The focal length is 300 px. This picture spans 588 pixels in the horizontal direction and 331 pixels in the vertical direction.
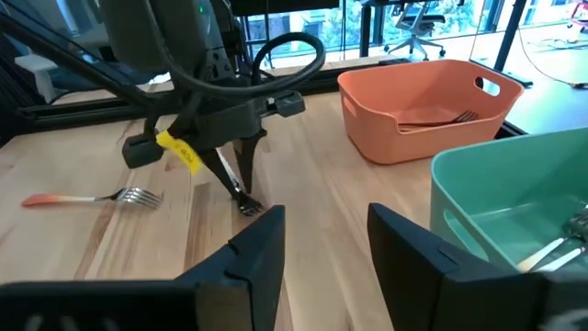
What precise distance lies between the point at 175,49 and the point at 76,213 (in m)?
0.255

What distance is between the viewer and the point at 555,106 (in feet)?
7.303

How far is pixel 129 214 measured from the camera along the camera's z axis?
12.98 inches

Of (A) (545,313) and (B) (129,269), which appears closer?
(A) (545,313)

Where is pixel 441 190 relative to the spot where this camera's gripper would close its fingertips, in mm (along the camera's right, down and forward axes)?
(94, 0, 110)

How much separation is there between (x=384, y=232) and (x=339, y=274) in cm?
18.4

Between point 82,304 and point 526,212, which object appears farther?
point 526,212

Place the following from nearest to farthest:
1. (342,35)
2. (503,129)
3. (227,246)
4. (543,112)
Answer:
1. (227,246)
2. (503,129)
3. (543,112)
4. (342,35)

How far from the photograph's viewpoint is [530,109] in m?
2.214

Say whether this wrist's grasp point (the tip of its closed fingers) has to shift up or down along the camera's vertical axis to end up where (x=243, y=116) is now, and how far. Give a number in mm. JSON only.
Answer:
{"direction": "up", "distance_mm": 59}

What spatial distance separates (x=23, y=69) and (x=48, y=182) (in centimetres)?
160.3

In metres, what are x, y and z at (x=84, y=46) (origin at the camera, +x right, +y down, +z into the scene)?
(-0.557, -0.310, 0.764)

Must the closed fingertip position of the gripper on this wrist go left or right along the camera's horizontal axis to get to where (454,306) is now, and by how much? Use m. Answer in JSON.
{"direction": "right", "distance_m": 0.019}

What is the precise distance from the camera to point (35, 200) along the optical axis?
355mm

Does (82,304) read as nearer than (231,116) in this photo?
Yes

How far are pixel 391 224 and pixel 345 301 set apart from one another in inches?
6.97

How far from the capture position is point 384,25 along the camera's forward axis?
10.578 ft

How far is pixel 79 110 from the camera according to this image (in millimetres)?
541

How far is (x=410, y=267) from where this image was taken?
0.238ft

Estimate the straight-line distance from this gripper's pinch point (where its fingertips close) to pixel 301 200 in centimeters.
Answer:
22.6

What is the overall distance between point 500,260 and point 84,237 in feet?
1.197

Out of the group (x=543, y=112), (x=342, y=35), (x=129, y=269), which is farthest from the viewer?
(x=342, y=35)

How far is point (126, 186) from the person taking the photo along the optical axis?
37.2 cm

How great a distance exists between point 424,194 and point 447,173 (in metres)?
0.074

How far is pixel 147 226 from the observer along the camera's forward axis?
314 millimetres

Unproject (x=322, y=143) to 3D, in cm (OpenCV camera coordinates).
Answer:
(3.3, -3.1, 42.6)

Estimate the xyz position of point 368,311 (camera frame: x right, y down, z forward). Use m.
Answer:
(0.054, 0.112, 0.229)
